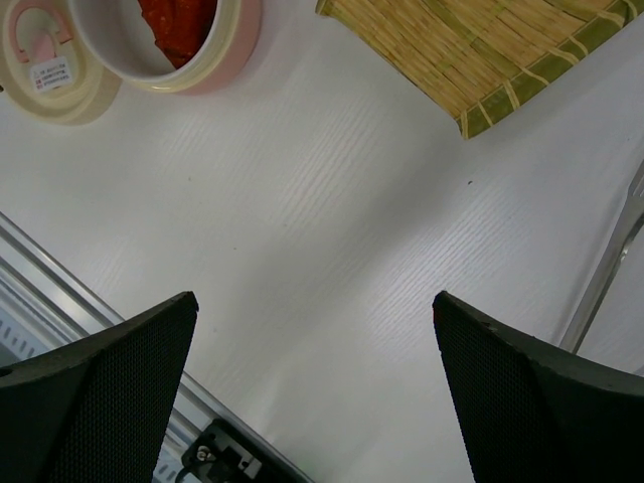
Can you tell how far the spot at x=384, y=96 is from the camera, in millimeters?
~270 millimeters

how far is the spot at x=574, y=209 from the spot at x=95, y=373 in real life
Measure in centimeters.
~28.4 centimeters

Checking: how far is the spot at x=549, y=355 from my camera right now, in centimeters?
~8.8 centimeters

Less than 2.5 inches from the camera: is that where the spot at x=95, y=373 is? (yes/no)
no

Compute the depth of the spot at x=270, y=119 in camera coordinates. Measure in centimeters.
~29.3 centimeters

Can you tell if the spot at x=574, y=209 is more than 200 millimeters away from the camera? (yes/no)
yes

